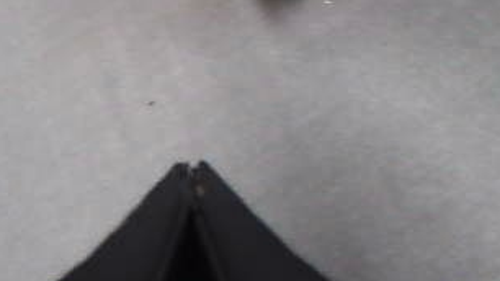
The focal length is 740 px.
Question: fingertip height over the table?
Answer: The tips are 26.7 cm up.

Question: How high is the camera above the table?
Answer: It's 37.6 cm up.

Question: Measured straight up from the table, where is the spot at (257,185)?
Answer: Its height is 0.0 cm.

